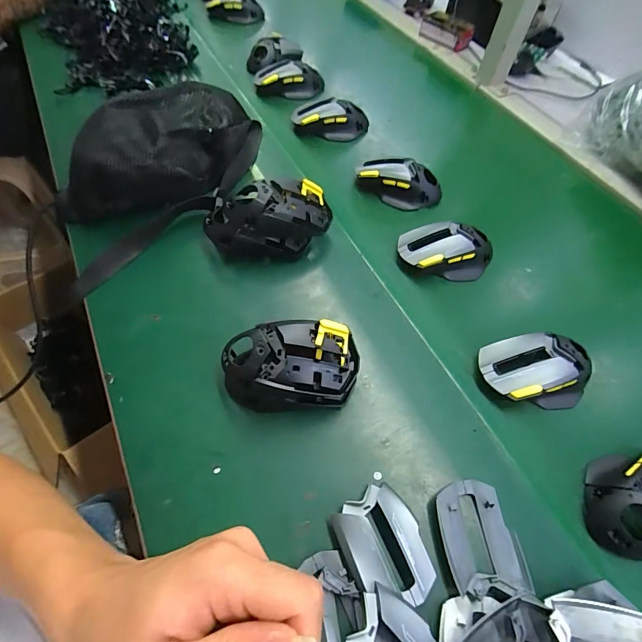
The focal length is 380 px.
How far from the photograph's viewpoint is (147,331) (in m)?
0.394

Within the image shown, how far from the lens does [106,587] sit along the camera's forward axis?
0.586 feet

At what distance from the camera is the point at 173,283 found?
42.7 cm

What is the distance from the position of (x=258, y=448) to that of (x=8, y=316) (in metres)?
1.025

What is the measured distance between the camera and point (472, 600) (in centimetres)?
27.7

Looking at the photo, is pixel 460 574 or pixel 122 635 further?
pixel 460 574

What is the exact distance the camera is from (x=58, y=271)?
1.032 meters

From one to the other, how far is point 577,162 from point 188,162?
0.568m

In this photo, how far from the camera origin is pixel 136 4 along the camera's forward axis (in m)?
0.681

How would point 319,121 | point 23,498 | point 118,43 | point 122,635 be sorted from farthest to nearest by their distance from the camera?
point 118,43 → point 319,121 → point 23,498 → point 122,635

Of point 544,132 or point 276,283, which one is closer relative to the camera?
point 276,283

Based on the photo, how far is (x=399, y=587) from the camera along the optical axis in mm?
271

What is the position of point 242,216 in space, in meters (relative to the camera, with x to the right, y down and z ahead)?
(-0.082, -0.110, 0.400)

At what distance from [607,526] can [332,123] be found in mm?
569

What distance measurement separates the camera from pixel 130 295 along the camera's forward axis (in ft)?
1.371

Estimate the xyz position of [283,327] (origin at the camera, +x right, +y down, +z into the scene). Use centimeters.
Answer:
(-3.2, 0.5, 32.5)

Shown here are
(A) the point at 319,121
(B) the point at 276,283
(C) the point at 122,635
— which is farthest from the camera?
(A) the point at 319,121

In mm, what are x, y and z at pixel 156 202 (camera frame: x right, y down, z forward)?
(-207, -150, 480)

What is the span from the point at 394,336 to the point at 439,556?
0.659 ft

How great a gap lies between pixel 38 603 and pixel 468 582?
267 millimetres

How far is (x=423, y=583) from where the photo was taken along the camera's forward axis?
0.271 m

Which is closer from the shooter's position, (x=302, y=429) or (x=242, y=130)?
(x=302, y=429)

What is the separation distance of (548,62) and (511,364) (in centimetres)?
70.5
